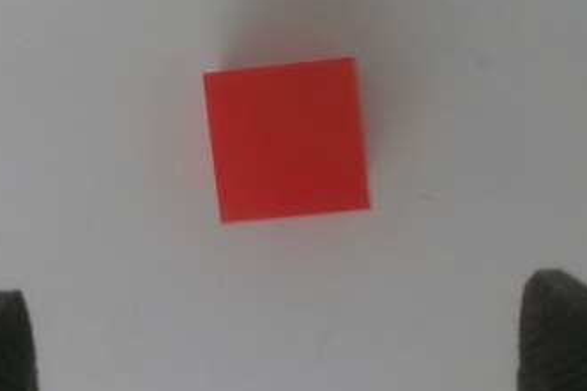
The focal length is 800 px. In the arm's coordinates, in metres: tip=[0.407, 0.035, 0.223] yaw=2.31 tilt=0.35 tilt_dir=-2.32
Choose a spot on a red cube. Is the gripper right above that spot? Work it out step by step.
Red cube: pixel (289, 140)
Going straight down, the gripper lands at: (286, 213)
Gap right in the image ≈ 0.002 m
Gap up in the image ≈ 0.029 m
Image right, in the arm's axes = (cos(yaw), sin(yaw)) = (cos(2.31), sin(2.31)) = (-0.674, 0.739)
Image up, in the arm's axes = (-sin(yaw), cos(yaw)) = (-0.739, -0.674)
Move = gap right × image right + gap up × image up = 0.002 × (-0.674, 0.739) + 0.029 × (-0.739, -0.674) = (-0.023, -0.018) m
Goal = tip + move = (0.407, 0.035) + (-0.023, -0.018) = (0.384, 0.017) m
Length of the move = √((-0.023)² + (-0.018)²) = 0.029 m
Lined up (within 0.02 m)? 0.029 ≥ 0.02, so no
